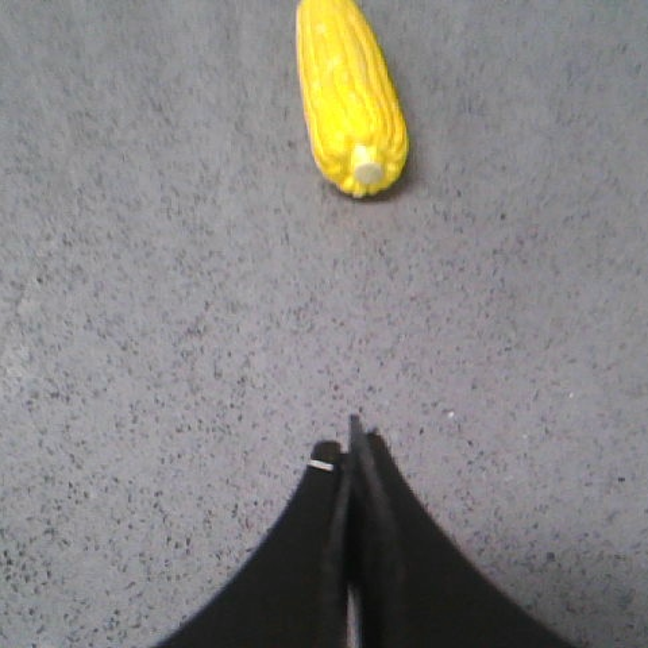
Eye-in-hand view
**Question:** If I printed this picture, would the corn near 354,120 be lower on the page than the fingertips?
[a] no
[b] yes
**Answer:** a

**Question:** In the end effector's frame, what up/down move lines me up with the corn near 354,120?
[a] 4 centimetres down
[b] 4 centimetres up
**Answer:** b

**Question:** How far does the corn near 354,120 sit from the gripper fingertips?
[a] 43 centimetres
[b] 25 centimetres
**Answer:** b

